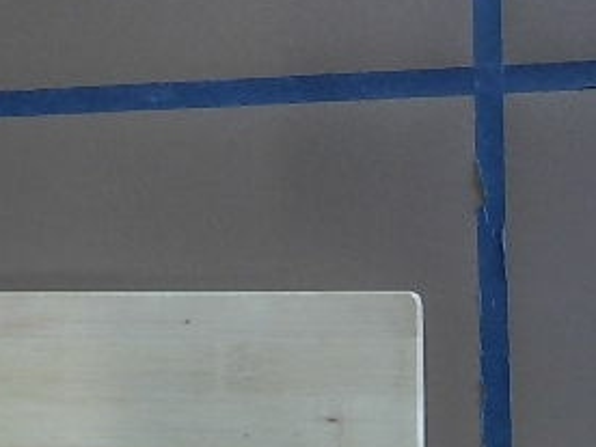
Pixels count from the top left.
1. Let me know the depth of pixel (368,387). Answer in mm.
343 mm
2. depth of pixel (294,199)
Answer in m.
0.365 m
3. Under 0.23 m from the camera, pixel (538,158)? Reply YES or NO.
NO
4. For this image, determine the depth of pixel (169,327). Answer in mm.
360 mm
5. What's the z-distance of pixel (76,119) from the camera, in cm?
38.6 cm
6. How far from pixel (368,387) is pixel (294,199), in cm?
7.3 cm
